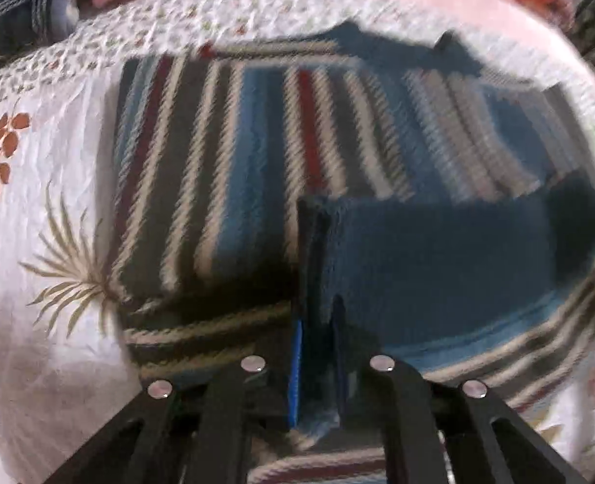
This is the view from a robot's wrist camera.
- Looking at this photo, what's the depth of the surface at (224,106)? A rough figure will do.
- About 18cm.
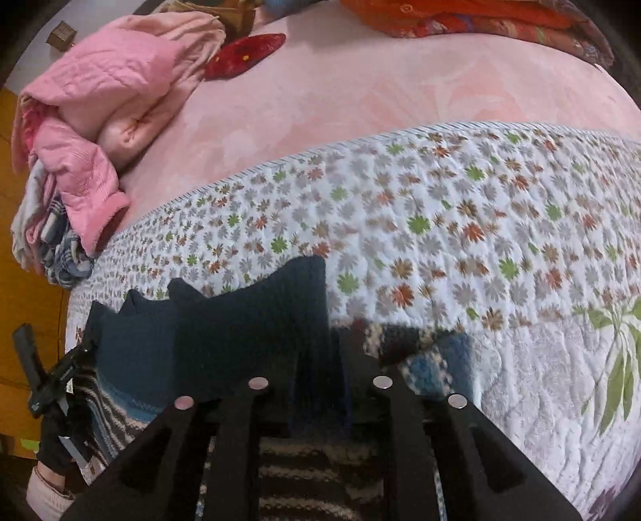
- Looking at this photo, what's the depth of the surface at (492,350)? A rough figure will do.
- About 11cm.
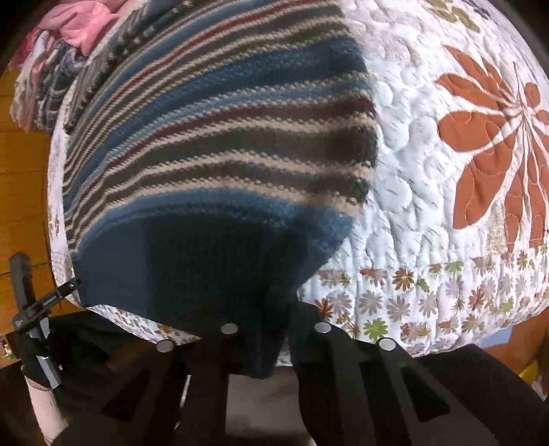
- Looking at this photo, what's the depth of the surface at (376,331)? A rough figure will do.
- About 12cm.
